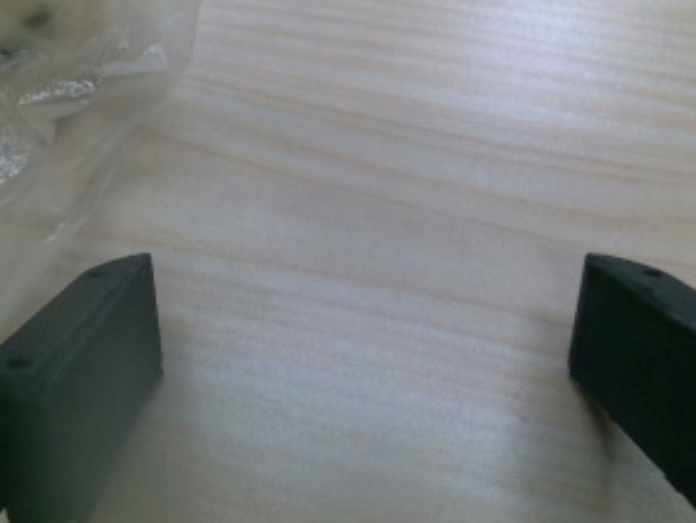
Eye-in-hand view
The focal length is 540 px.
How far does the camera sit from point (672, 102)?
I'd estimate 6 inches.
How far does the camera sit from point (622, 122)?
I'd estimate 6 inches.
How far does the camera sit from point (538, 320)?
I'd estimate 5 inches.
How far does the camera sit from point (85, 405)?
I'd estimate 3 inches.
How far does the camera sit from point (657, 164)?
I'd estimate 5 inches.
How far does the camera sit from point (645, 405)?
I'd estimate 3 inches.
